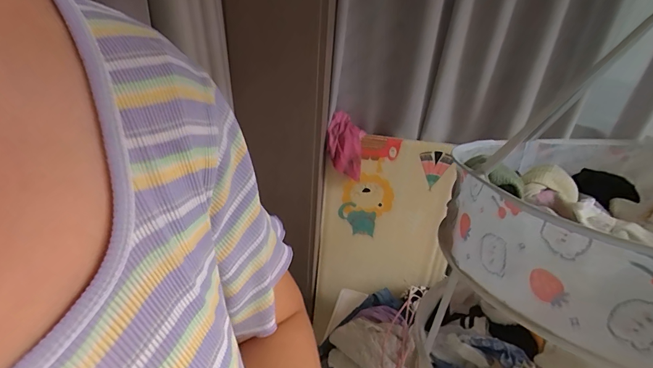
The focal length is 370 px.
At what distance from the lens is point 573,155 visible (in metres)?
0.629

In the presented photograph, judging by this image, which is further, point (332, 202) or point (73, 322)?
point (332, 202)

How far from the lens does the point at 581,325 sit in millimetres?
312

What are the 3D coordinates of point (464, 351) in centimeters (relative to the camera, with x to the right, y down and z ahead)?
(22.6, 27.5, 60.2)

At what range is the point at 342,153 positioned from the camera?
99.5cm

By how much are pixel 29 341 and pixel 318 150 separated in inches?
35.32

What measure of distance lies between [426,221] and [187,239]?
3.258 feet

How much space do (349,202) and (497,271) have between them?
28.77 inches

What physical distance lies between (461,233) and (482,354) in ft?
0.920

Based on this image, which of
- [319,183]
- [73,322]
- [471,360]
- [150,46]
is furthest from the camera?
[319,183]

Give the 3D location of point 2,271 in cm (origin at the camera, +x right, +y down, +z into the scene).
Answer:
(-11.2, 3.1, 12.7)

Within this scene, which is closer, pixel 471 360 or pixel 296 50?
pixel 471 360

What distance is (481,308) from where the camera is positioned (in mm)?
693

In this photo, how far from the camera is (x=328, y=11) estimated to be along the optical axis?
2.708 ft

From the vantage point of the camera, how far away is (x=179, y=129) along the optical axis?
0.189 meters

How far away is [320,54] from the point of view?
885mm

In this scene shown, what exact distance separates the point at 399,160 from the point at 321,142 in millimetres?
229

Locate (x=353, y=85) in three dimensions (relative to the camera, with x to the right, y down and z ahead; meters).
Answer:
(0.087, -0.311, 1.160)

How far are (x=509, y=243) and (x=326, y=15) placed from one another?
2.195 ft

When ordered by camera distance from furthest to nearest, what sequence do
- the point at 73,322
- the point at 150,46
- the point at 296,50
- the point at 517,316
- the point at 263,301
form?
1. the point at 296,50
2. the point at 517,316
3. the point at 263,301
4. the point at 150,46
5. the point at 73,322

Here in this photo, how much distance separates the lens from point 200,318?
0.192 m

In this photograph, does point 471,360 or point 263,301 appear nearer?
point 263,301

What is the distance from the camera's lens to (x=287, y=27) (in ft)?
2.989
